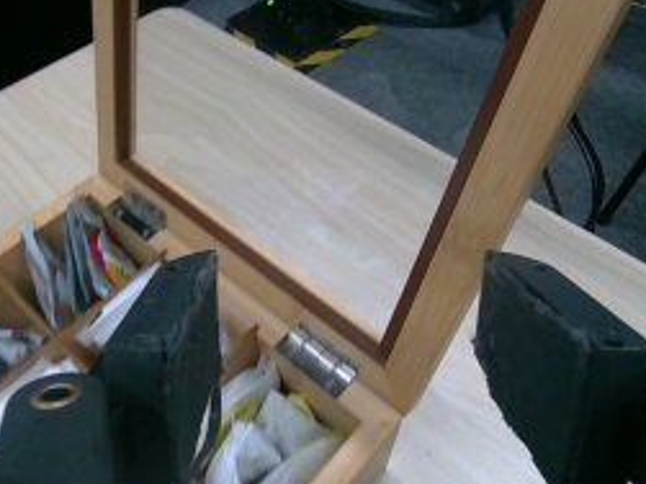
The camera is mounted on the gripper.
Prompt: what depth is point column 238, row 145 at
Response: Roughly 29 cm.

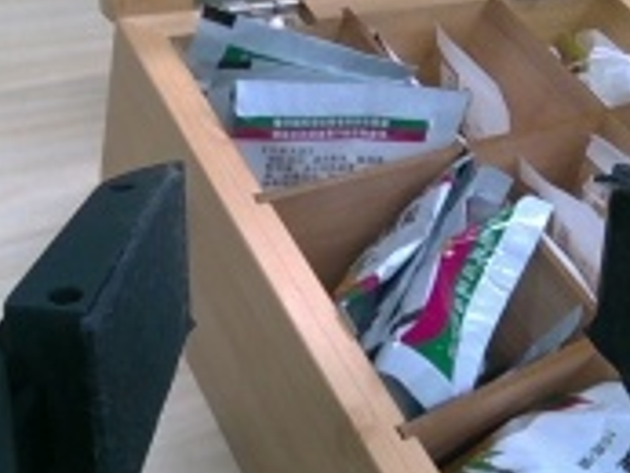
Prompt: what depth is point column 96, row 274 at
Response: Roughly 8 cm.

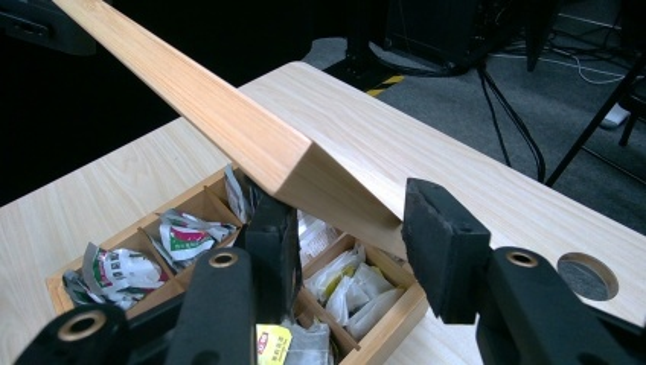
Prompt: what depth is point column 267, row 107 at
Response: Roughly 54 cm.

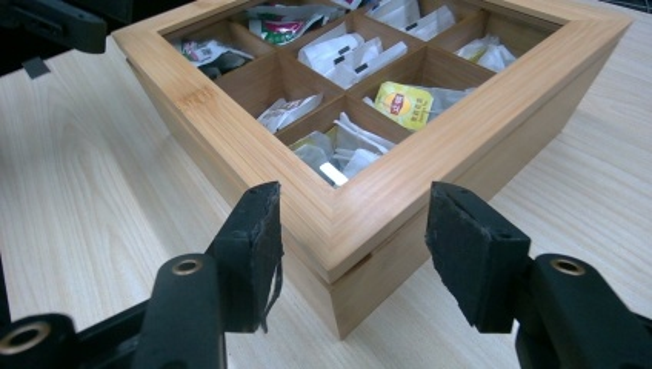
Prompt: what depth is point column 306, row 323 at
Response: Roughly 19 cm.

